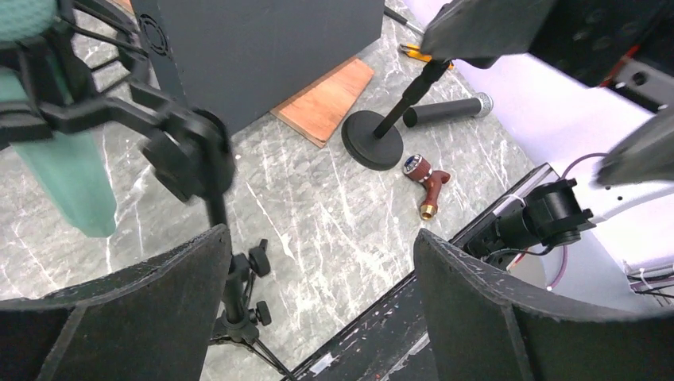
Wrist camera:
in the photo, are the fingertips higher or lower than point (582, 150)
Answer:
In the photo, the fingertips appear lower than point (582, 150).
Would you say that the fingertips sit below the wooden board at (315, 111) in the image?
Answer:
Yes.
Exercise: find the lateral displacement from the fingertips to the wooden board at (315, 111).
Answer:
1.2 inches to the left to line up with the wooden board at (315, 111).
